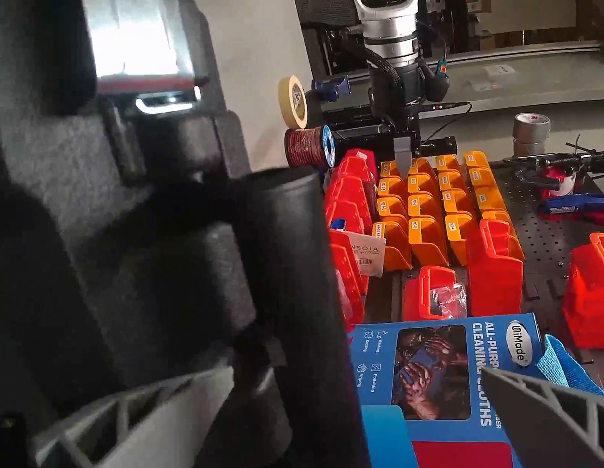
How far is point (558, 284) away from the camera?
60.3 cm

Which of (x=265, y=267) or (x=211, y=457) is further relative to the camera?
(x=211, y=457)

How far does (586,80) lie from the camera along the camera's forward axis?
134.9 cm

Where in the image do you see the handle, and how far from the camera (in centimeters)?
(302, 349), 8.6 centimeters

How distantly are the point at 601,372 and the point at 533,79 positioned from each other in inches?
59.74

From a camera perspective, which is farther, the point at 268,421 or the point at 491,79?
the point at 491,79

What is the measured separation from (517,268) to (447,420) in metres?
0.288

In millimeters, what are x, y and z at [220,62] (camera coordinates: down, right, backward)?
(-263, -127, -583)

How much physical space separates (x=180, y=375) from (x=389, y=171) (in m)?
0.933

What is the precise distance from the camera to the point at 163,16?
0.094m

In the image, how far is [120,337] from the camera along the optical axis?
93mm

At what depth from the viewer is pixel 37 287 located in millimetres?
85

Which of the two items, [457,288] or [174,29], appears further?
[457,288]

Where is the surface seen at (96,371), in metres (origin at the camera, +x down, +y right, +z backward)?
(0.034, -0.053, -0.091)

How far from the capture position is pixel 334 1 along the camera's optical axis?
69.69 inches

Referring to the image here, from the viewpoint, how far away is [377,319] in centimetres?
67.0

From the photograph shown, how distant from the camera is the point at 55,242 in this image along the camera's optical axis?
0.082 meters

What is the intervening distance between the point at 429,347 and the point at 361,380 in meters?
0.079
